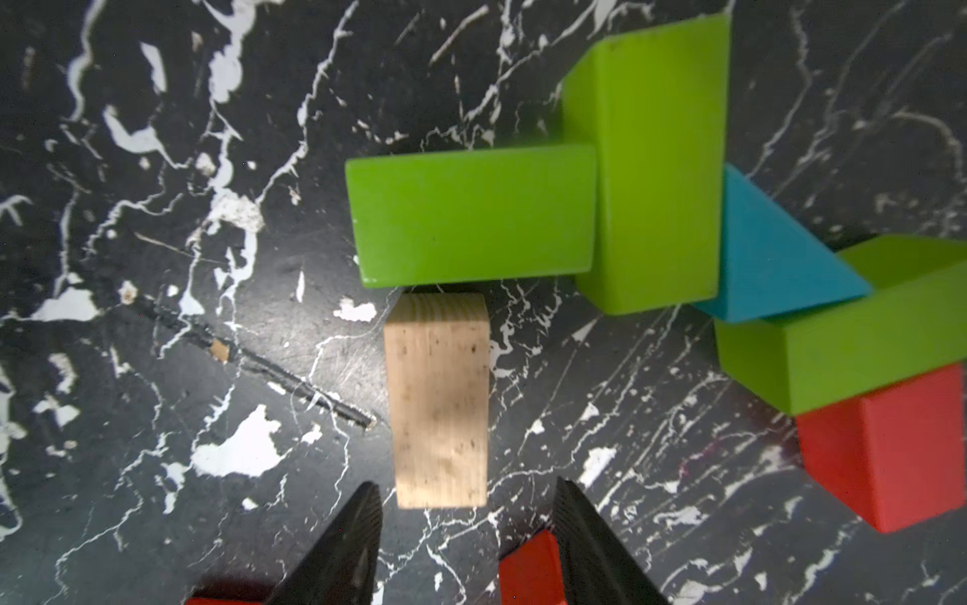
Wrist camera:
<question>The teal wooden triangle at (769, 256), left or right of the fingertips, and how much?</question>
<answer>Right: 3.1 in</answer>
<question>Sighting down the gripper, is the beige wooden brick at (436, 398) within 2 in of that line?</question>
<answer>Yes</answer>
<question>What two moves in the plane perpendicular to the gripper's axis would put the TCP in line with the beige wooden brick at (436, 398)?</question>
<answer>Left: 0.4 in, up: 0.8 in</answer>
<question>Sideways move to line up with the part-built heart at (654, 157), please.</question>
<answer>Right: 1.7 in</answer>
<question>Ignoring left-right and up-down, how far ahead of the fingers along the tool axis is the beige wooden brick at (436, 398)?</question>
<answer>0.6 in</answer>
